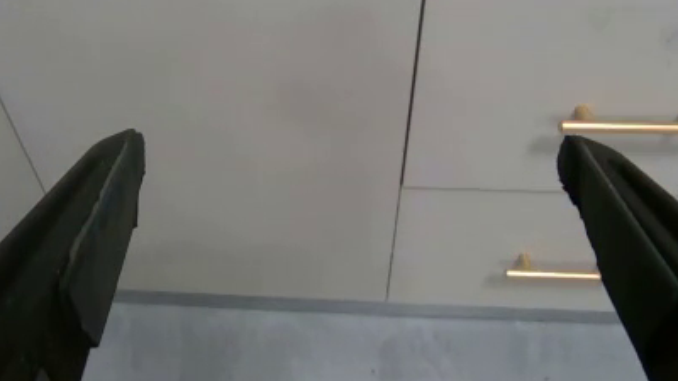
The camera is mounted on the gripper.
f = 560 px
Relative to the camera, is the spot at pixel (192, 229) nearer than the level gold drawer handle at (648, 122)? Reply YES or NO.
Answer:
NO
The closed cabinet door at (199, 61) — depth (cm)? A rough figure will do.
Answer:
about 45 cm
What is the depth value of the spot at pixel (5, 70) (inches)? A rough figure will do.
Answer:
about 18 in
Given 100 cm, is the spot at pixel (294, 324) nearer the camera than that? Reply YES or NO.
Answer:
YES
